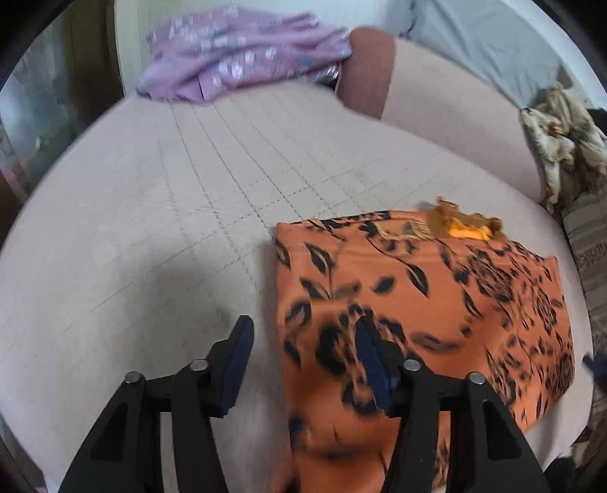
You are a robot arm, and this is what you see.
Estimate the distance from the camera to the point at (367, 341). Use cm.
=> Roughly 9.3 centimetres
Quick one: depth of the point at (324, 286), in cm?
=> Roughly 14.8 centimetres
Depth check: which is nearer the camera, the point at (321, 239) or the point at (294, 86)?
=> The point at (321, 239)
